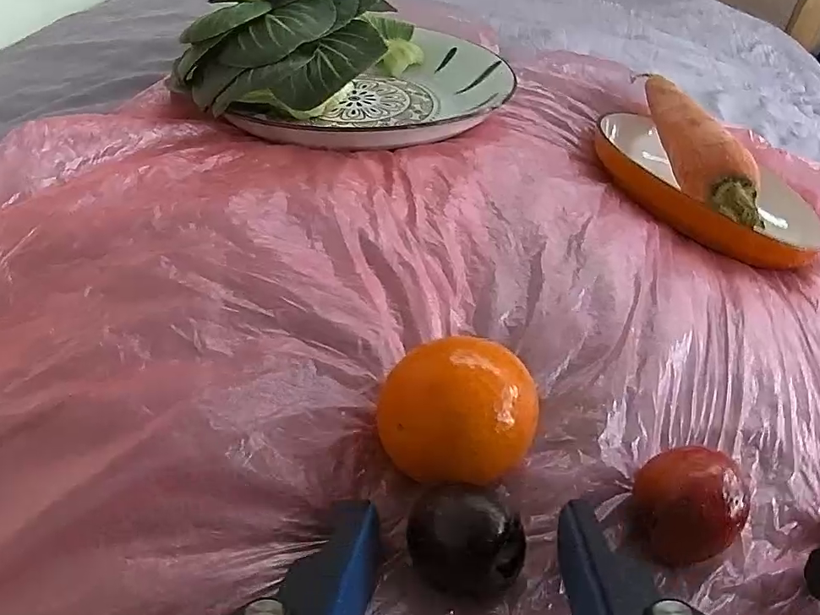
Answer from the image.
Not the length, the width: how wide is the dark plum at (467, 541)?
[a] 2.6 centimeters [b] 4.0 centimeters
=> [a]
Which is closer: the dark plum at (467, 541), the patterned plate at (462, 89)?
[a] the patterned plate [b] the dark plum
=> [b]
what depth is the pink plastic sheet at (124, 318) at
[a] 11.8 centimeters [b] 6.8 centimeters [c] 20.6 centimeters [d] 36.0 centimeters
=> [a]
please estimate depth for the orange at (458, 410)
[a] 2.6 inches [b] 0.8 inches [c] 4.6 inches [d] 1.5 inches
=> [c]
